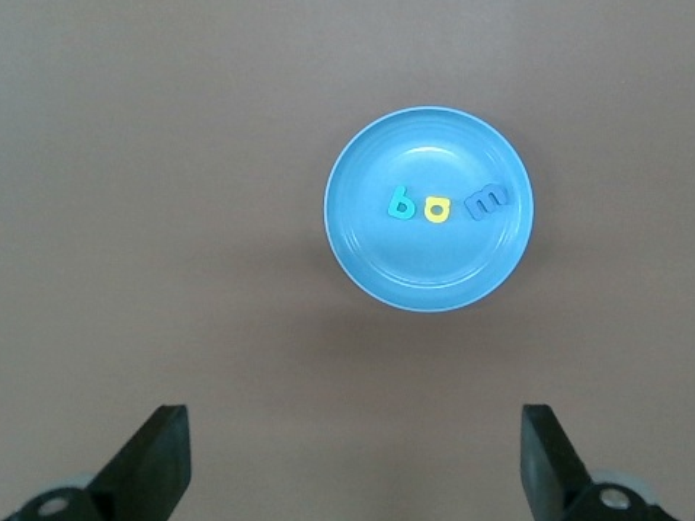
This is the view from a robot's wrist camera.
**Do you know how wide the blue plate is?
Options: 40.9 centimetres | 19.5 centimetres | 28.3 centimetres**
19.5 centimetres

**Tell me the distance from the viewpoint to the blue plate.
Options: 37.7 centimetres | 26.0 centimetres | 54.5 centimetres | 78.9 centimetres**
54.5 centimetres

